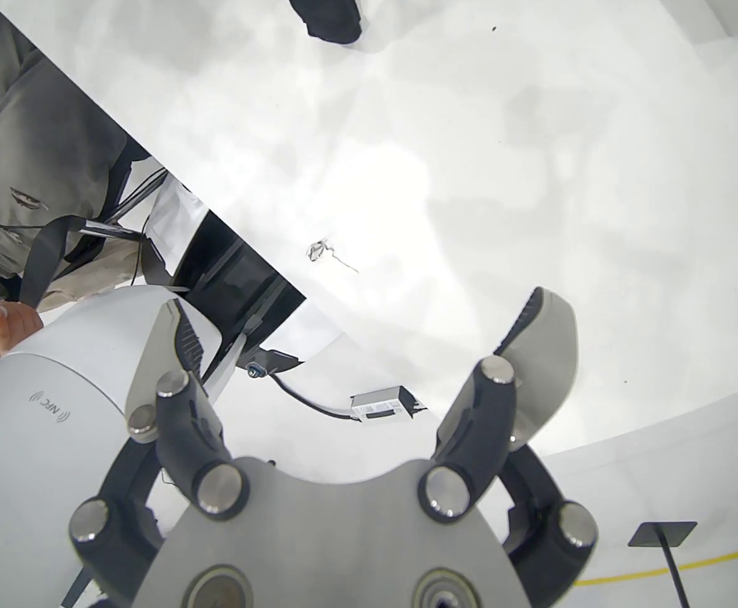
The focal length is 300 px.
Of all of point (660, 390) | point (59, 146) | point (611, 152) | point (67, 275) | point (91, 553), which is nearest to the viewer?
point (91, 553)

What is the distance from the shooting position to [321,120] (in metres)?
0.262

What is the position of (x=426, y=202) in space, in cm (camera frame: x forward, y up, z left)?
(28.5, 9.5, -5.4)

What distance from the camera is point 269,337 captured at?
815 mm

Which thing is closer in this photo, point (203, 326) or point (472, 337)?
point (472, 337)

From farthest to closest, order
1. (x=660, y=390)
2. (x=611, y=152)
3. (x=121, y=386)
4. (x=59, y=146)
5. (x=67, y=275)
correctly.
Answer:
(x=67, y=275) > (x=59, y=146) > (x=660, y=390) > (x=121, y=386) > (x=611, y=152)

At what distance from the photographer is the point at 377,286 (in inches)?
13.61

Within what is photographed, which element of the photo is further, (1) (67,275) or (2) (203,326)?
(1) (67,275)

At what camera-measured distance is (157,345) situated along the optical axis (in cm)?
9.3

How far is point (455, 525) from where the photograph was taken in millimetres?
58

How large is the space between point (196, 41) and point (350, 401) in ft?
4.717

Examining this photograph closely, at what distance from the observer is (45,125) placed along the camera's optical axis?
40.5cm

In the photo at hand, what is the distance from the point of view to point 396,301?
1.154 ft

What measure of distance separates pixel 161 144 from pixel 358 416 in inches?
53.09

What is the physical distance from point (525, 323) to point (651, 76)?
0.849ft

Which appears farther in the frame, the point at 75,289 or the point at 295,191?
the point at 75,289

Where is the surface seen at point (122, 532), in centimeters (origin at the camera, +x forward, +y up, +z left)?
(6.2, -5.3, 5.6)

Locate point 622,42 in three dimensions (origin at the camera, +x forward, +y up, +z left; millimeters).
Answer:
(191, 185, -182)

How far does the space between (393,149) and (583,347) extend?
0.943ft

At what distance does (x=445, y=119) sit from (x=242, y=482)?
0.279 meters

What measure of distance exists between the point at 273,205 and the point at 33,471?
1.058ft

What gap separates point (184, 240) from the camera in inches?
27.41

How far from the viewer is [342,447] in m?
1.719
